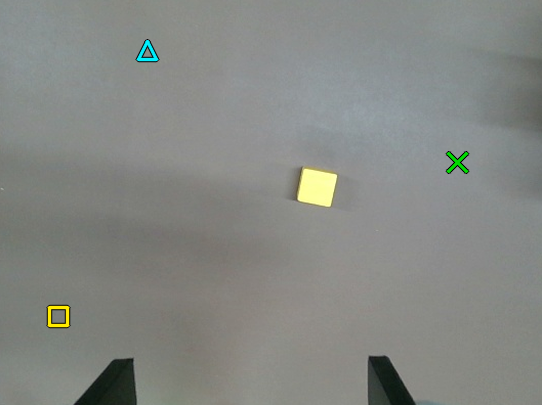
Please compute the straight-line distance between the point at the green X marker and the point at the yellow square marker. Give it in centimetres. 71.3
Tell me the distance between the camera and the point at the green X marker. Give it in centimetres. 60.5
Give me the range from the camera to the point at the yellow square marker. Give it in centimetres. 68.7
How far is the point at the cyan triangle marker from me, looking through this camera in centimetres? 60.5
